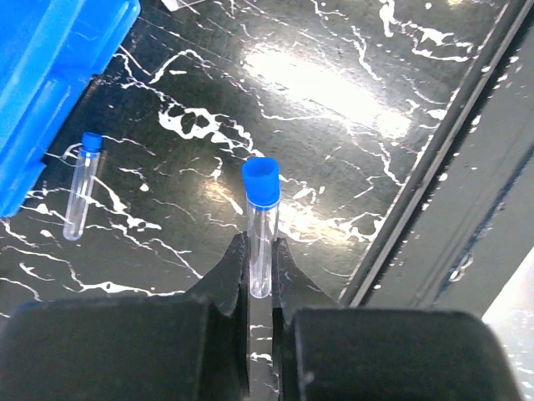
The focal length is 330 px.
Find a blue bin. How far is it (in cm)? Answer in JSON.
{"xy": [56, 42], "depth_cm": 14.5}
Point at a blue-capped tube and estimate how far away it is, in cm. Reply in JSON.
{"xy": [260, 171], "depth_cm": 10.8}
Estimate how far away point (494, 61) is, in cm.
24.6
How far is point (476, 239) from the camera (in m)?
0.292
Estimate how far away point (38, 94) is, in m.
0.159
